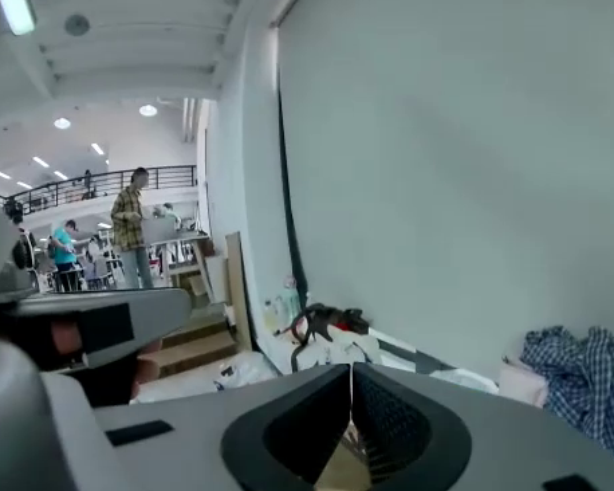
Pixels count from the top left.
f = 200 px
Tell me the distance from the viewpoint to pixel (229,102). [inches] Pixel (229,102) sits about 58 inches away.
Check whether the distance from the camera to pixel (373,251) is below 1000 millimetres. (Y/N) Y
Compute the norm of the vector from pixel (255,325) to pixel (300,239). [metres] Estimated: 0.80 metres.
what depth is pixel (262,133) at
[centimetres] I'd say 120 centimetres.
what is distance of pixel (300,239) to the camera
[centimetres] Depth: 120 centimetres.
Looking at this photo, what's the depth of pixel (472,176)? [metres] Maybe 0.36 metres.
